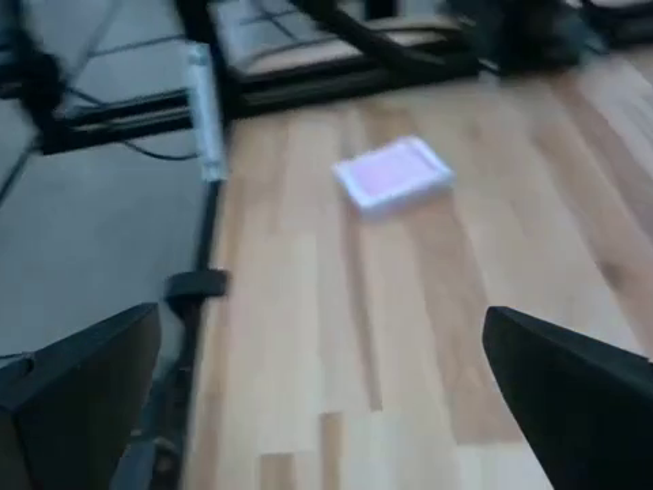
The spot at <581, 417> is at a depth of 82 millimeters.
The spot at <434, 387> is at a depth of 318 millimeters.
The spot at <539, 134> is at a depth of 463 millimeters.
The spot at <166, 75> is at a depth of 2228 millimeters.
The spot at <241, 449> is at a depth of 305 millimeters.
The spot at <2, 165> is at a depth of 1998 millimeters.
The Euclidean distance from the spot at <581, 417> to the spot at <241, 449> measures 271 millimeters.
The image puts the spot at <317, 410> at a depth of 317 millimeters.
